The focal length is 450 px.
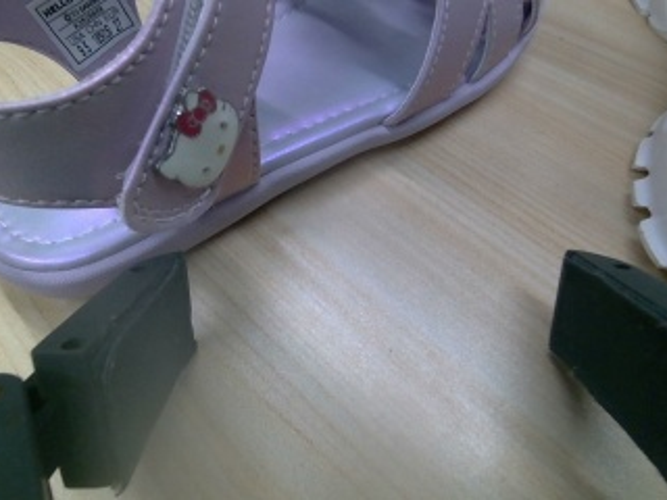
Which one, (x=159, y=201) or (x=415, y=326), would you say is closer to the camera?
(x=159, y=201)

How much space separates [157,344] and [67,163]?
32 mm

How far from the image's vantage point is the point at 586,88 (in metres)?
0.14

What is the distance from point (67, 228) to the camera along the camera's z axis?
9.7 centimetres

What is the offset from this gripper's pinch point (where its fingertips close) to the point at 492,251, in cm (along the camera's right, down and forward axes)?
(3.2, -0.6, 0.0)

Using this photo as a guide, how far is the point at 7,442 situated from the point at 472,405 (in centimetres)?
8.1

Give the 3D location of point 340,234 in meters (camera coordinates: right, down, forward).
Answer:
(0.002, -0.004, 0.116)

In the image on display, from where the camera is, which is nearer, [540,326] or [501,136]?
[540,326]

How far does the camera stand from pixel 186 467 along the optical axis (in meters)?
0.09

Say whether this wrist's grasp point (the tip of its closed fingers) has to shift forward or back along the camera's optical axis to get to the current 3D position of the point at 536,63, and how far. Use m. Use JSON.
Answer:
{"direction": "forward", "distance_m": 0.033}

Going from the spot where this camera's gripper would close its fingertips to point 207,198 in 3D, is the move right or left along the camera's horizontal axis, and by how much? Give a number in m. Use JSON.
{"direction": "left", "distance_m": 0.032}

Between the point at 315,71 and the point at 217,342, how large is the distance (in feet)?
0.26

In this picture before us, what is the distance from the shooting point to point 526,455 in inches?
3.57

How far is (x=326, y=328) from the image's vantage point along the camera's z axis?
104mm

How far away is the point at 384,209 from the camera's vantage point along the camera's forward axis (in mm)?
119

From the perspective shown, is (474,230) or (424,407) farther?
(474,230)

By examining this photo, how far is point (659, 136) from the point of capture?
0.393ft

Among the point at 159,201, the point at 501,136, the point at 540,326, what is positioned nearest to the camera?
the point at 159,201

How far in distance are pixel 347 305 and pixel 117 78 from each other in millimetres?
66

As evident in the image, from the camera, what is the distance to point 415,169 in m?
0.12

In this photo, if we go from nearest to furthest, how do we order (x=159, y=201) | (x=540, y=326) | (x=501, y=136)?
(x=159, y=201)
(x=540, y=326)
(x=501, y=136)

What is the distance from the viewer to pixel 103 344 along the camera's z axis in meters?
0.06

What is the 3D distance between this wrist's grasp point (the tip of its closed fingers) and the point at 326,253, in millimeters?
11

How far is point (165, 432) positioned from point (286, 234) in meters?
0.05

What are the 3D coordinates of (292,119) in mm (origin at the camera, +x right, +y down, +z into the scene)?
(-11, -34, 117)

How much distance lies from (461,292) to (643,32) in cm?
12.0

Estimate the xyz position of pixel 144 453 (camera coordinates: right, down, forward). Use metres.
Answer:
(-0.038, 0.041, 0.091)
